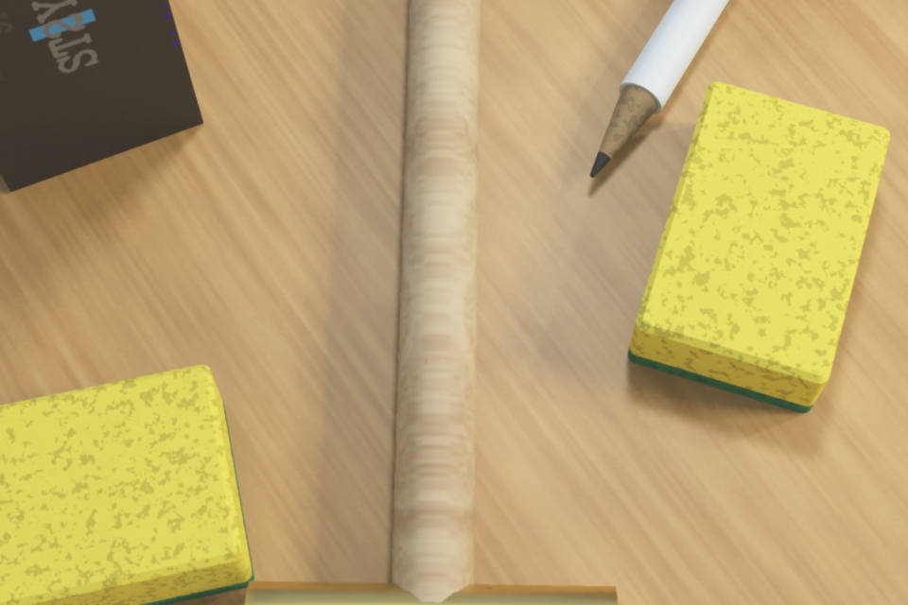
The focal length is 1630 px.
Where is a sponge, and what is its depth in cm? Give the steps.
Pixel: (760, 248)
Endpoints: (720, 389), (805, 105)
Size in the image = √((805 − 720)² + (389 − 105)²) = 296 px
Real size ≈ 9.9 cm
Depth = focal length × real size ÷ size in the image = 1630 × 9.9 ÷ 296 = 54.5 cm
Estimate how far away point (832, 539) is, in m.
0.514
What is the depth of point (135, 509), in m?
0.481
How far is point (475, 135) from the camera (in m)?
0.551
